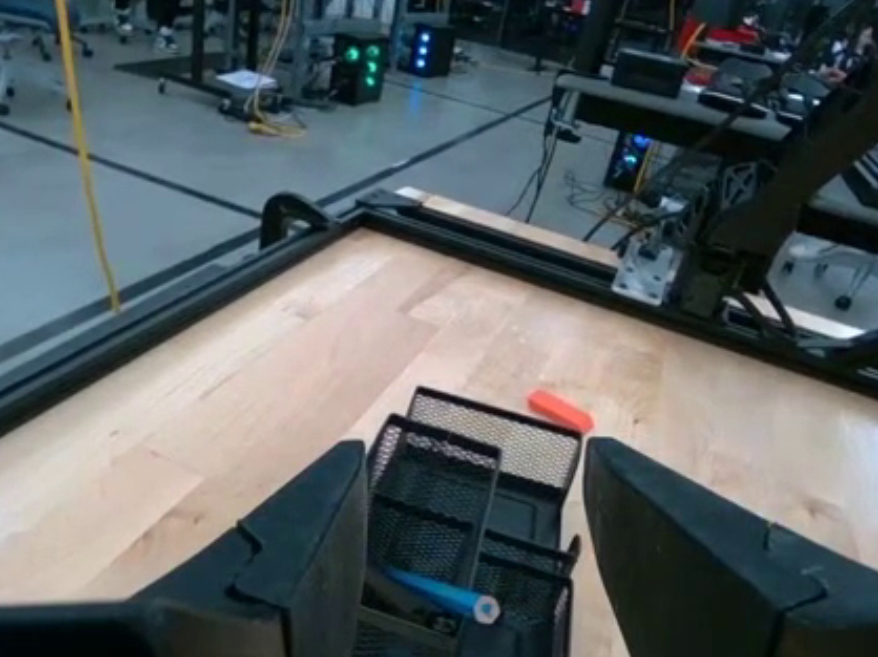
From this vantage point, how far off is the blue pen located at (x=442, y=592)?
a. 458 millimetres
b. 215 millimetres
b
What two moves in the plane at right angles to the fingers would put the TCP in line with the blue pen located at (x=442, y=592)?
a. left: 2 millimetres, up: 93 millimetres
b. left: 2 millimetres, down: 93 millimetres
b
